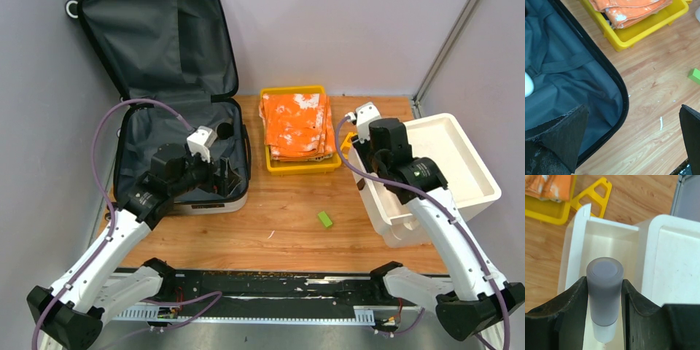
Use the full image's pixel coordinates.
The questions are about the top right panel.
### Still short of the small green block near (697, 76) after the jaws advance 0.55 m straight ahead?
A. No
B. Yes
A. No

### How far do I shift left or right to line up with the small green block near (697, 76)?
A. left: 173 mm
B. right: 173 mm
B. right: 173 mm

